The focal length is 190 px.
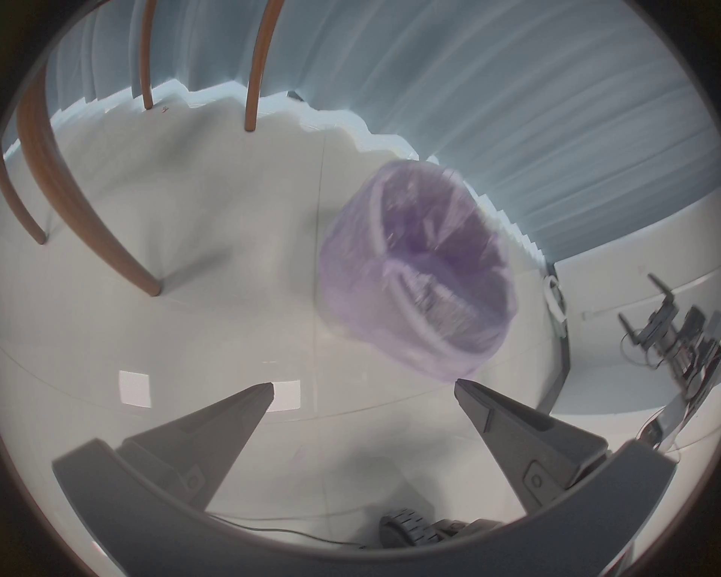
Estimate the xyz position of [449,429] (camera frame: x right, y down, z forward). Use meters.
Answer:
(0.236, 0.373, 0.420)

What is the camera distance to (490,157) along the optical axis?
22.11 inches

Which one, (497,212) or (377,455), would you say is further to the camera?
(497,212)

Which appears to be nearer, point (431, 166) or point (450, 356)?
point (450, 356)

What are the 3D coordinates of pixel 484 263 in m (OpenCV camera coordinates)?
(0.166, -0.034, 0.233)

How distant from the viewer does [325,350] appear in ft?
1.10

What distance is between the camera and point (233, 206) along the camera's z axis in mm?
308

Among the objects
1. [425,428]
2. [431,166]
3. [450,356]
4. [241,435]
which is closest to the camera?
[241,435]

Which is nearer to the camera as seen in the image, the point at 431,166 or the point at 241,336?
the point at 431,166

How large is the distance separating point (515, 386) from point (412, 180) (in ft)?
2.96

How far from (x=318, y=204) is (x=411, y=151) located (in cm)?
47.1

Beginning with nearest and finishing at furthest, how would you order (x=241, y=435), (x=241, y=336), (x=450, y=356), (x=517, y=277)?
1. (x=241, y=435)
2. (x=450, y=356)
3. (x=241, y=336)
4. (x=517, y=277)

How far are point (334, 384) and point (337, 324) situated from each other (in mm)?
110

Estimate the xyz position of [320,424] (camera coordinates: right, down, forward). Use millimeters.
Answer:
(-70, 235, 293)

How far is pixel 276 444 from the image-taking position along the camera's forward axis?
25.1 cm

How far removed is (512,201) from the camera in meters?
0.78

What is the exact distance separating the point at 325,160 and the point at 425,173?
14.08 inches

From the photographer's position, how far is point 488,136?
0.51 meters

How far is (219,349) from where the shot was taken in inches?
9.87

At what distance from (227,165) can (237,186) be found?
68 millimetres

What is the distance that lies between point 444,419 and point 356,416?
0.858 feet

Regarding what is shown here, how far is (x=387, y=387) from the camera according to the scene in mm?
374

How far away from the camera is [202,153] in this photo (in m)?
0.29
